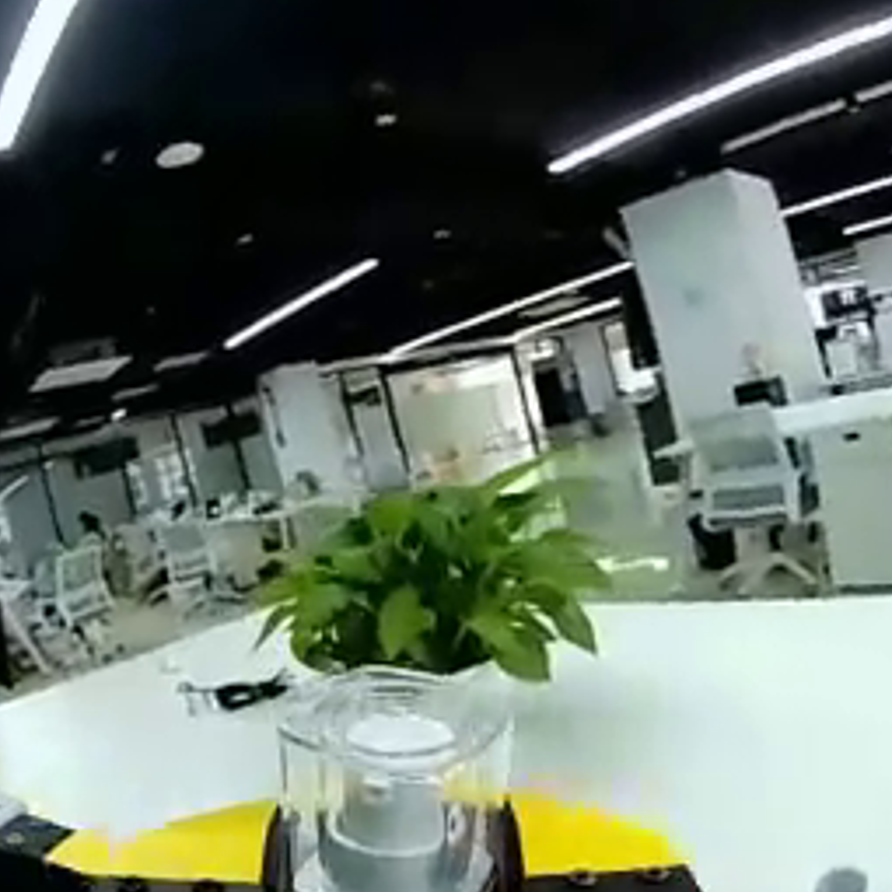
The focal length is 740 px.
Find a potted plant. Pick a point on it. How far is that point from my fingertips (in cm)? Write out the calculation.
Where the fingertips would meet: pixel (454, 779), depth ~ 12.8 cm
Potted plant: pixel (439, 578), depth ~ 72.4 cm
Ahead = object depth - fingertip depth = 72.4 - 12.8 = 59.6 cm
Right of the fingertips ~ 3.4 cm
Down from the fingertips ~ 4.4 cm
Straight-line distance = sqrt(ahead**2 + right**2 + down**2) = sqrt(59.6**2 + 3.4**2 + 4.4**2) = 59.9 cm
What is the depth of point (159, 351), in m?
5.852
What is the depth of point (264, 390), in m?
5.982
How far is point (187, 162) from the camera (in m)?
3.189
